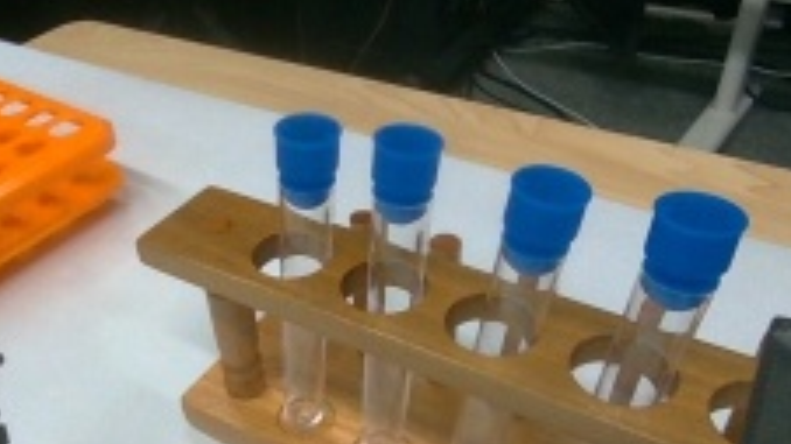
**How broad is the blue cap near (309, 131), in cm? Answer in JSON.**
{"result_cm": 1.4}

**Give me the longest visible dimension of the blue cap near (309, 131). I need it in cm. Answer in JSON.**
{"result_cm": 2.2}

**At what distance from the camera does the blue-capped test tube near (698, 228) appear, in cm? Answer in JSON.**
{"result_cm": 13.6}

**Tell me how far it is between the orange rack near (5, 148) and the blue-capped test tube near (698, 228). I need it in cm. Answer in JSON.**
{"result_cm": 31.5}

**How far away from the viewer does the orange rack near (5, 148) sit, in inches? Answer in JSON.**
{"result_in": 14.4}

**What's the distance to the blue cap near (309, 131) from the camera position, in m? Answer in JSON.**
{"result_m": 0.182}

